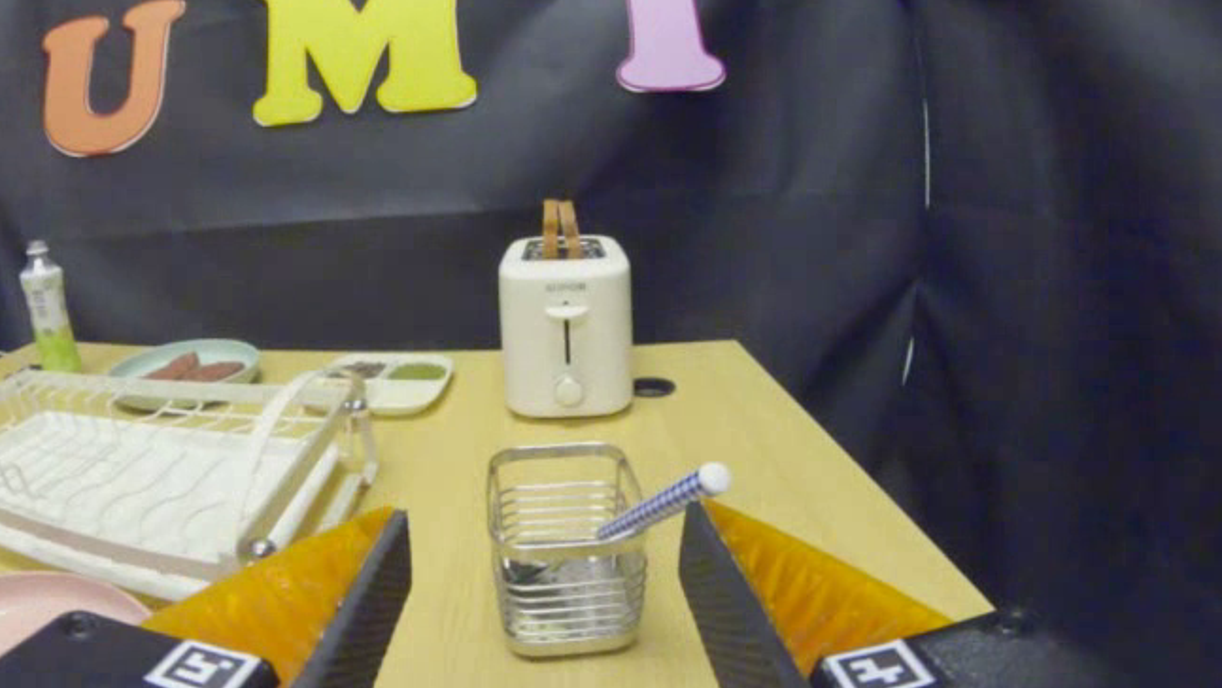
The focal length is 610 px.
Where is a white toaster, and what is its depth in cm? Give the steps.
Pixel: (563, 295)
Endpoints: (501, 328), (632, 324)
Apparent size = √((632 − 501)² + (328 − 324)²) = 131 px
Real size ≈ 11.7 cm
Distance = focal length × real size ÷ apparent size = 610 × 11.7 ÷ 131 = 54.5 cm
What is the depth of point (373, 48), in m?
0.804
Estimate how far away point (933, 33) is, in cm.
72.7
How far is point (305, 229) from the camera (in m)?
0.850
